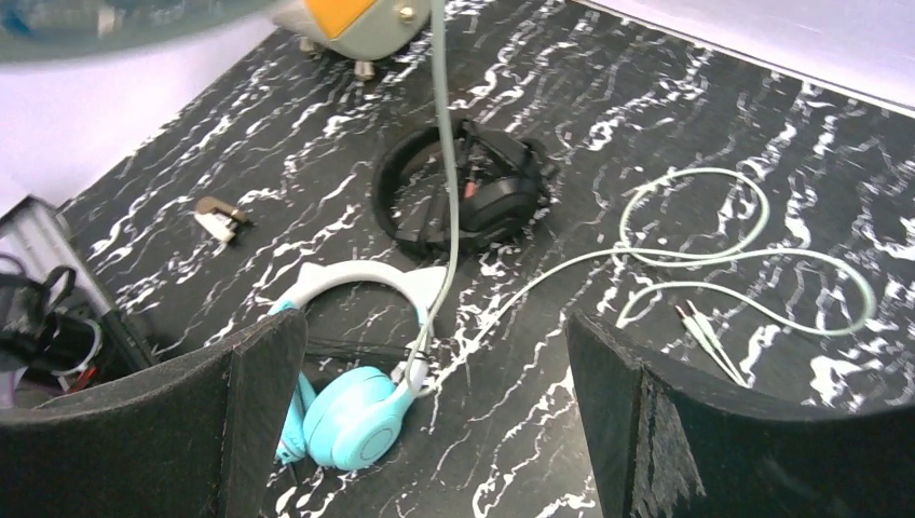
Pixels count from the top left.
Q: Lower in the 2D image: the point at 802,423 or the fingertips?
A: the point at 802,423
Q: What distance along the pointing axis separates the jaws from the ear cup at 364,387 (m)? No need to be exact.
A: 0.09 m
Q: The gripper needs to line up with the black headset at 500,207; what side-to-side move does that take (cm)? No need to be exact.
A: right by 5 cm
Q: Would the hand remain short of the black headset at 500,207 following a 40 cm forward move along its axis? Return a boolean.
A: false
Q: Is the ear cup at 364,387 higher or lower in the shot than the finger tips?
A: lower
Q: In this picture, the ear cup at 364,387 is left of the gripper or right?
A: left
